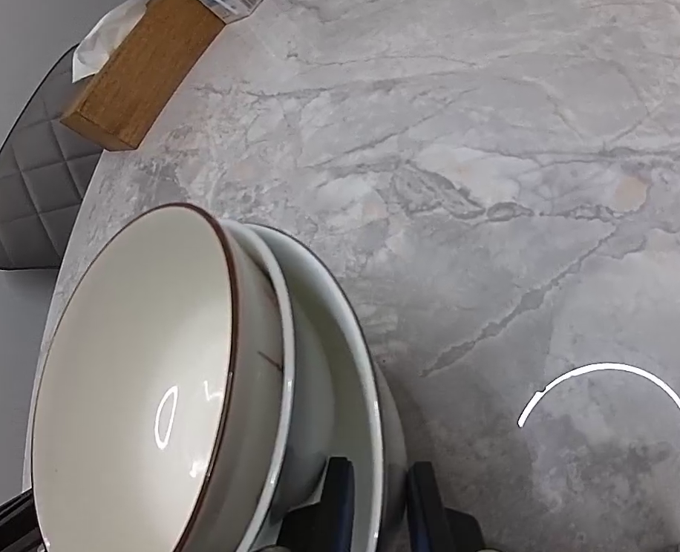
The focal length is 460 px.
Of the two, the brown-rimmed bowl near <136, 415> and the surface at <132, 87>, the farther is the surface at <132, 87>.
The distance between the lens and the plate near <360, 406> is 105 millimetres.
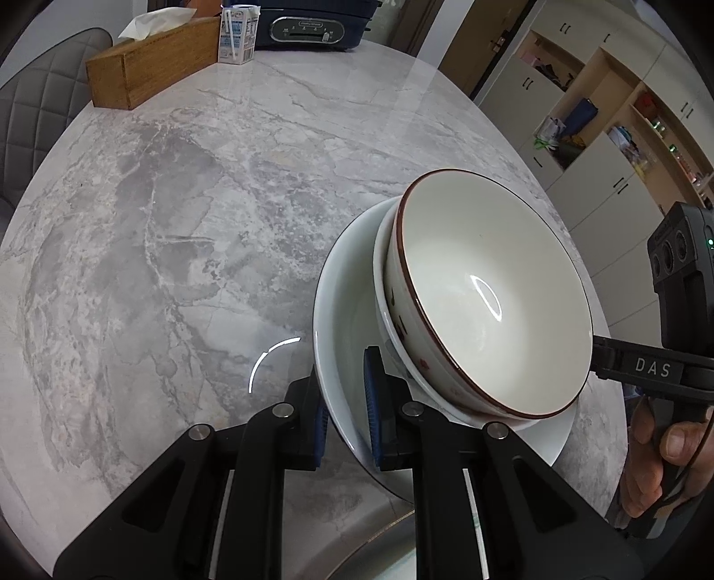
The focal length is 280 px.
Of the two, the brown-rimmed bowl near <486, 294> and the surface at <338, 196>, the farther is the surface at <338, 196>.
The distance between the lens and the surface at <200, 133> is 236 millimetres.
